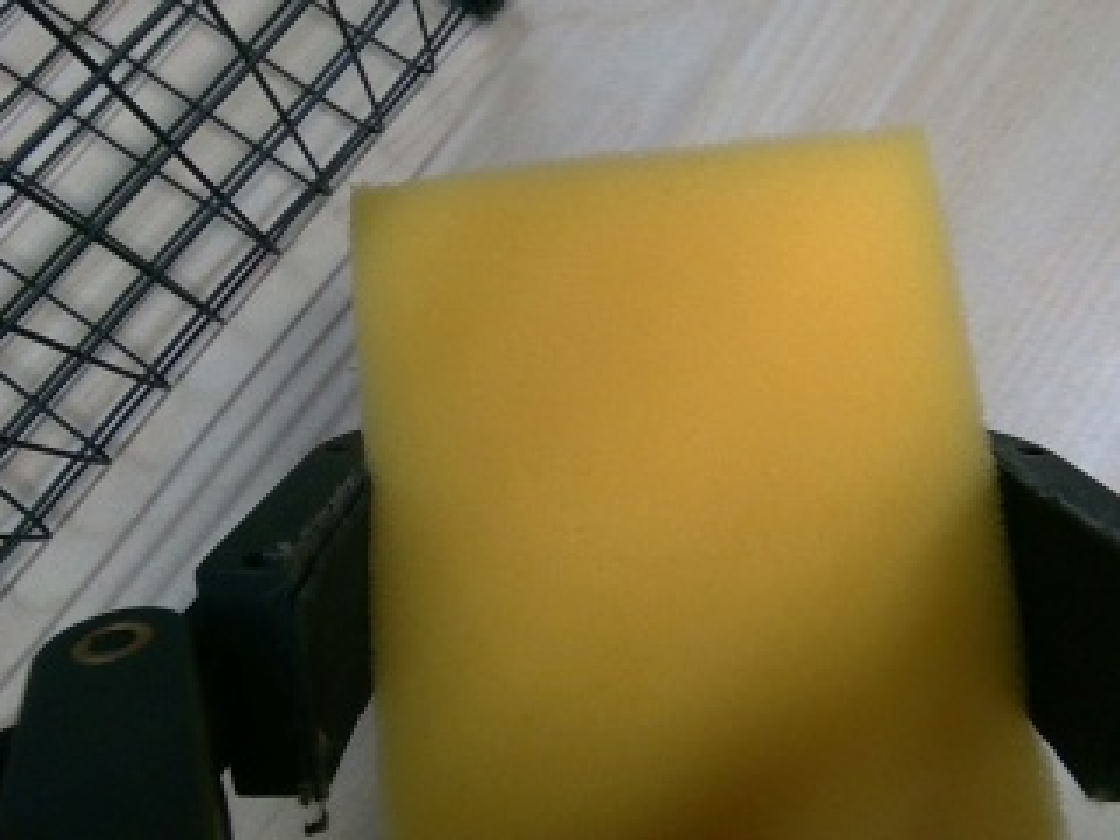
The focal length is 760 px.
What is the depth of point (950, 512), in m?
0.083
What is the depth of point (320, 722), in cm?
6.9
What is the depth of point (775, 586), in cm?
8.1
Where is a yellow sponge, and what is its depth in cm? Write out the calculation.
Position in the image: (694, 635)
Endpoints: (372, 527), (993, 483)
Size in pixels = sqrt((993 - 372)^2 + (527 - 483)^2) = 623 px
Actual size: about 7.0 cm
Depth = focal length * actual size / size in pixels = 760 * 7.0 / 623 = 8.5 cm
